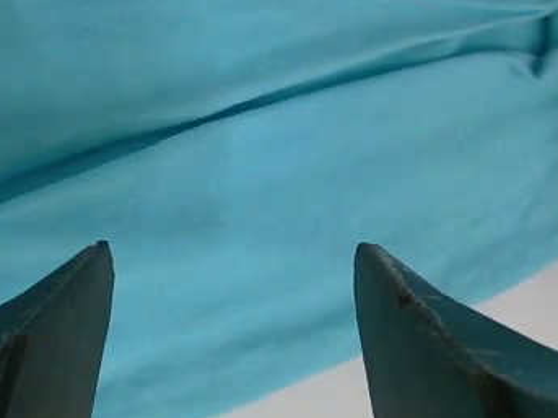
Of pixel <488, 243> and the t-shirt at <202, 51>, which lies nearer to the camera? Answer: the t-shirt at <202, 51>
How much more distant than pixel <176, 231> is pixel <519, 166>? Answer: approx. 0.082 m
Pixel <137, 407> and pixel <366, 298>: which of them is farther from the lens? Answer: pixel <137, 407>
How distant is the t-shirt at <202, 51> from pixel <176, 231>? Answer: approx. 0.062 m
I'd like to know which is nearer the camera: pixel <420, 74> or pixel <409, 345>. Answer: pixel <409, 345>
